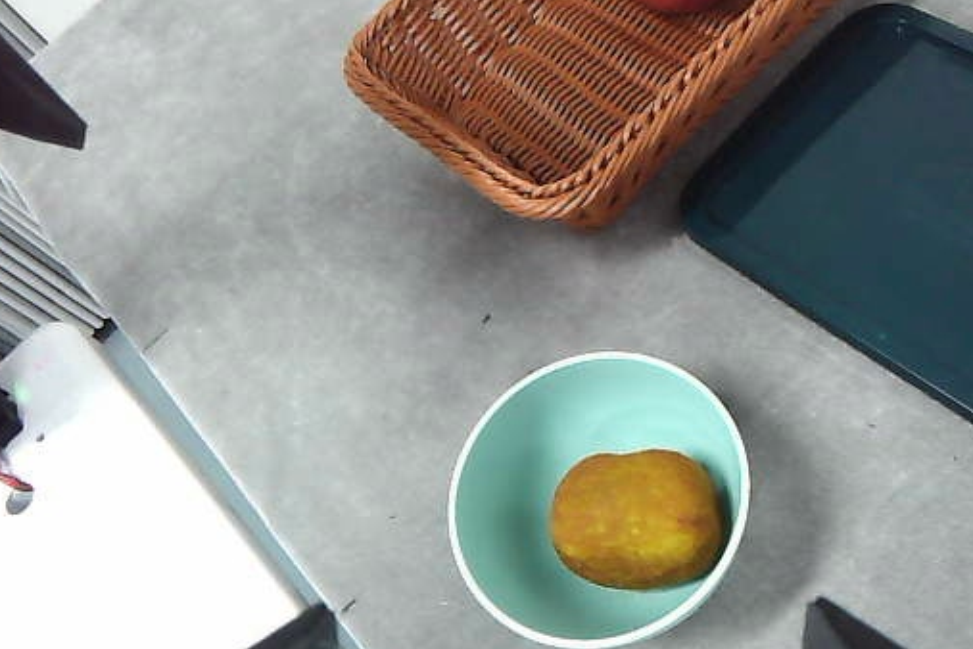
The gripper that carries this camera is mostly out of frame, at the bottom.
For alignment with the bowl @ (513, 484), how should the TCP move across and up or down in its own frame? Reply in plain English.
Move 1.0 inches to the left and 3.5 inches down.
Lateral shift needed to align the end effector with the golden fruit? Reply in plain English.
1.0 inches to the right.
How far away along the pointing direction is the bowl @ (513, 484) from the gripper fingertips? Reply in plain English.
The bowl is 9.3 inches ahead.
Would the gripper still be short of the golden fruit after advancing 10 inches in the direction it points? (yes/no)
No.
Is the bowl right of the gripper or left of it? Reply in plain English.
Left, no doubt.
